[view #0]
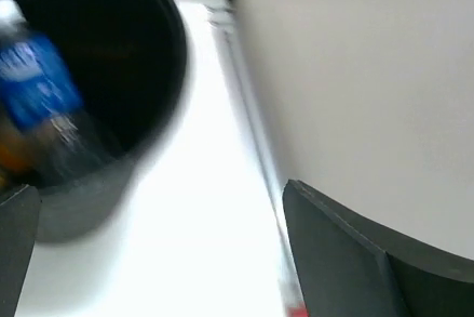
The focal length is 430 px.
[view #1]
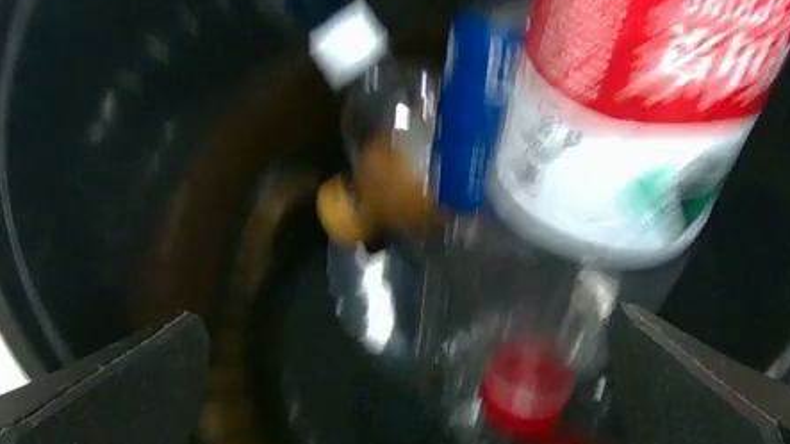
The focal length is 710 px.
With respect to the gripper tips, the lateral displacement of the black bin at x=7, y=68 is 9.9 cm left.
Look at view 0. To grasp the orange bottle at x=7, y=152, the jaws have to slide left.
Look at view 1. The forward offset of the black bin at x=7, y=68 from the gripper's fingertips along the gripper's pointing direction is 6.2 cm.
